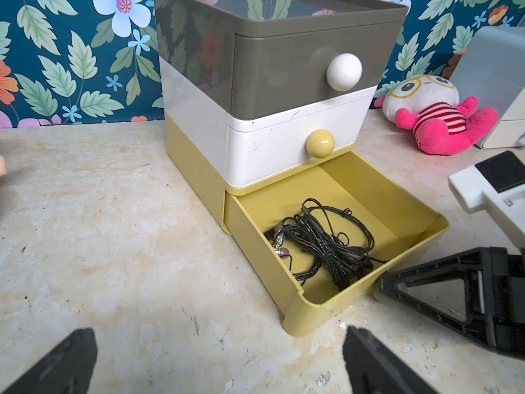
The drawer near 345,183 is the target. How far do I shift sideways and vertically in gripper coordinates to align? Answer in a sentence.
Move the gripper 172 mm to the right and 76 mm down.
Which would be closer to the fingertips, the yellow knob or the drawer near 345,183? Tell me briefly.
Nearer: the yellow knob
